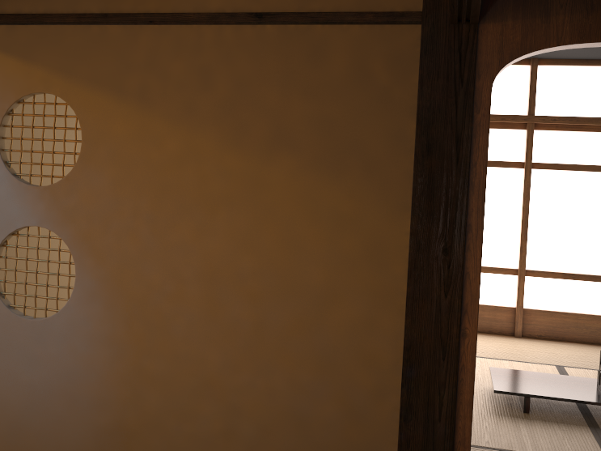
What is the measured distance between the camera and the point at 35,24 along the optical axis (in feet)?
10.2

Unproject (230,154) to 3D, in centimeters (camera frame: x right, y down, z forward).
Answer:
(-29, -30, 296)

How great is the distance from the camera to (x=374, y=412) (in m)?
2.90

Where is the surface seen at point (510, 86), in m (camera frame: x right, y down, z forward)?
(3.16, -2.10, 10.87)

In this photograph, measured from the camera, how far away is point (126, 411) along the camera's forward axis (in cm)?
312

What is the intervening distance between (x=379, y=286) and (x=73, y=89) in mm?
1575

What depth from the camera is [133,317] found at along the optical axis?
3.09 m

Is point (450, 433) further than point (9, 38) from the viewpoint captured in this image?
No

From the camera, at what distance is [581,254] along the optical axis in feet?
35.1

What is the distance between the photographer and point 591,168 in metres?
6.64

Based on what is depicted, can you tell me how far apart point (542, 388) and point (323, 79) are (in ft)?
9.36

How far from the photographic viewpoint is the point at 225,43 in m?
2.94

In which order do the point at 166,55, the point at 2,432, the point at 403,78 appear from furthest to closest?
the point at 2,432, the point at 166,55, the point at 403,78

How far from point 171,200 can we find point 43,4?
3.48 feet

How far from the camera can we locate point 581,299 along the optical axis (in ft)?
35.1

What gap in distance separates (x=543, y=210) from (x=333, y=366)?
28.3 ft

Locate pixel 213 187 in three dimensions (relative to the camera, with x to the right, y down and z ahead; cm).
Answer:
(-37, -16, 299)

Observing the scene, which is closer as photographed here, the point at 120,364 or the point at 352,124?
the point at 352,124

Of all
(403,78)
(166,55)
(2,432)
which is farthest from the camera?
(2,432)

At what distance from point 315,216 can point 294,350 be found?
551 mm

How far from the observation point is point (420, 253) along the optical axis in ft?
9.24

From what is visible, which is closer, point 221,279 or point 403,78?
point 403,78

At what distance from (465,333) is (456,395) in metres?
0.24
